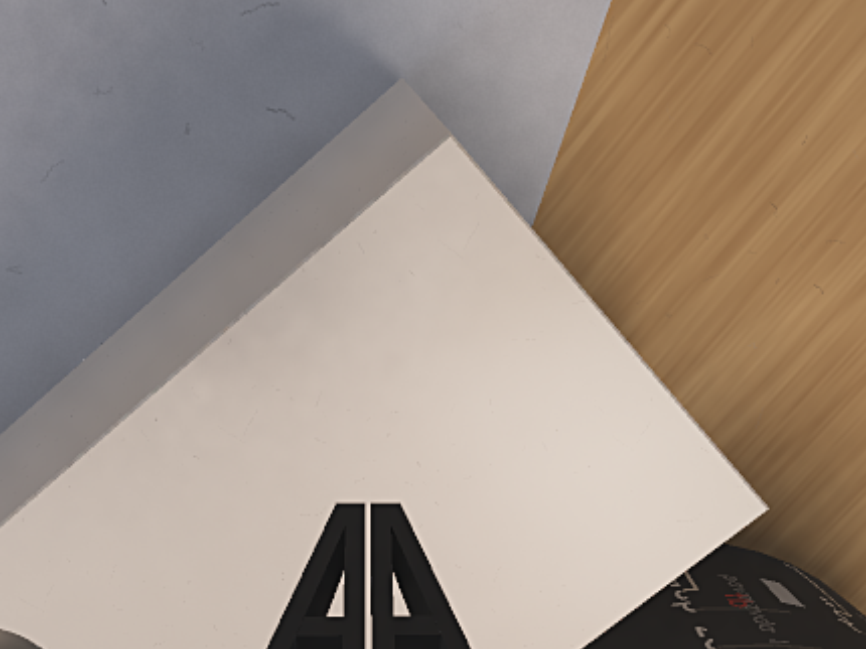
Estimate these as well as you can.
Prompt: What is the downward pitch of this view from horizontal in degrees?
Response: approximately 67 deg

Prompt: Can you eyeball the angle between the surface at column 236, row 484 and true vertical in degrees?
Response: approximately 90 deg

